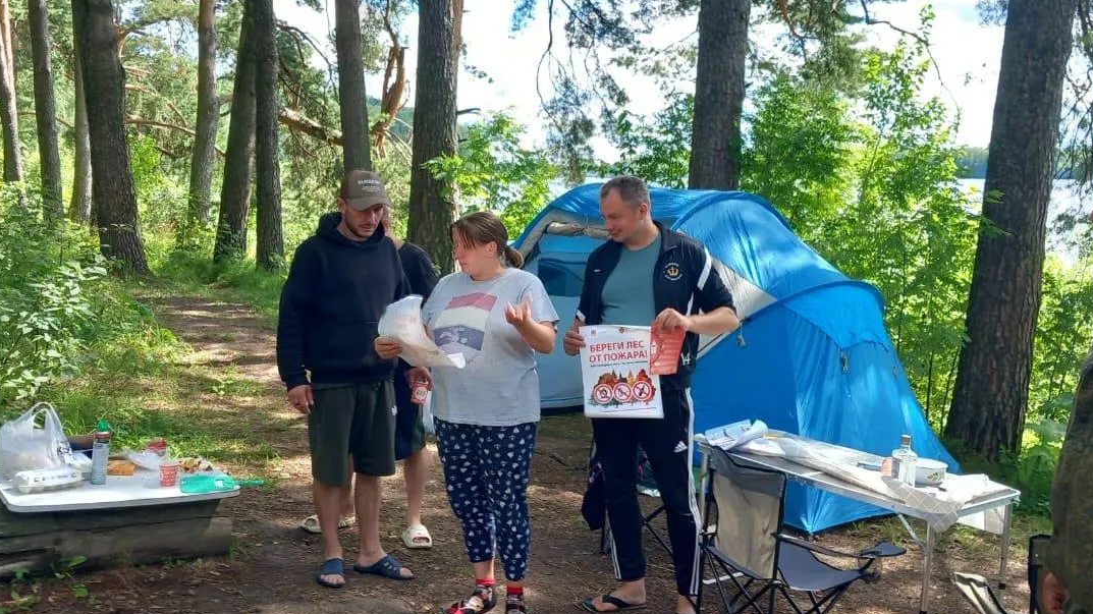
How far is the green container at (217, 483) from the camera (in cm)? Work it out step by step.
Edge pixels: (179, 486), (263, 480)
Real size ≈ 36.6 cm
Size in pixels = sqrt((263 - 179)^2 + (486 - 480)^2) = 84 px
Focal length ≈ 910 px
Depth = focal length * real size / size in pixels = 910 * 36.6 / 84 = 396.5 cm
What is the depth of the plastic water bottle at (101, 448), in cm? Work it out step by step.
Edge pixels: (103, 419), (97, 484)
Real size ≈ 27.3 cm
Size in pixels = sqrt((103 - 97)^2 + (484 - 419)^2) = 65 px
Depth = focal length * real size / size in pixels = 910 * 27.3 / 65 = 382.2 cm
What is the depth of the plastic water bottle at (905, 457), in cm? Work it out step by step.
Edge pixels: (904, 434), (904, 483)
Real size ≈ 20.4 cm
Size in pixels = 483 - 434 = 49 px
Depth = focal length * real size / size in pixels = 910 * 20.4 / 49 = 378.9 cm
